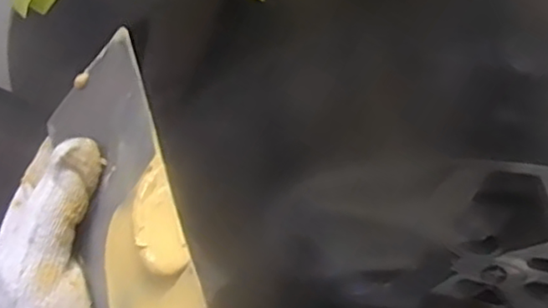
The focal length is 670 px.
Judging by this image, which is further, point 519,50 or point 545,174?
point 545,174

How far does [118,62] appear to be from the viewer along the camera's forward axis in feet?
0.94

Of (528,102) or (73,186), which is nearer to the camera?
(73,186)

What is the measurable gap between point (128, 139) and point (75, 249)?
6.6 cm

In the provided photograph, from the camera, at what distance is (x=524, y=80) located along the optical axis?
0.41 meters

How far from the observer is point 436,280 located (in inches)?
29.19

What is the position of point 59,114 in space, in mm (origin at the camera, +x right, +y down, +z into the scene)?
(-104, -19, 319)

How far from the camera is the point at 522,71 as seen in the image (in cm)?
40.9

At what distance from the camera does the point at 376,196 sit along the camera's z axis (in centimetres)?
54.1

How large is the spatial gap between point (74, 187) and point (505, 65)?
26.3cm

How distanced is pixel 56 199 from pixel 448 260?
0.49m

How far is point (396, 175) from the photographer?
50.1 centimetres

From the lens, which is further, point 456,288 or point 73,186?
point 456,288

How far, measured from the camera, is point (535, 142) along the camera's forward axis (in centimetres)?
43.1

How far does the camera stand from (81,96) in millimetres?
307

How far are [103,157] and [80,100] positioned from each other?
34mm

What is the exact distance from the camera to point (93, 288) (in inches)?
11.93

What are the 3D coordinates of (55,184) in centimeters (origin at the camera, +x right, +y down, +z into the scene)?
(-9.7, 1.3, 28.9)

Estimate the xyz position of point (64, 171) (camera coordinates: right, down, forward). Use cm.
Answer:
(-9.2, 0.8, 28.8)

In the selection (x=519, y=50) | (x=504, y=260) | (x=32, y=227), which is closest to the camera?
(x=32, y=227)

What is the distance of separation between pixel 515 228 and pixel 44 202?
17.65 inches

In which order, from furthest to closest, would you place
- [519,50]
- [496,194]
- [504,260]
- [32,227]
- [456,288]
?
[456,288] > [504,260] > [496,194] > [519,50] > [32,227]

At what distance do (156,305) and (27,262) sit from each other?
63 mm
